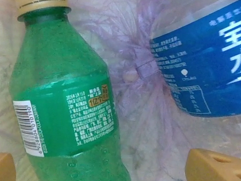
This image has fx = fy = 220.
In the left-right direction, the green bottle at (67, 132) is displaced from the claw by 1.7 cm to the left.
The along-axis distance from the fingertips to the green bottle at (67, 132) works out to 2.8 cm.
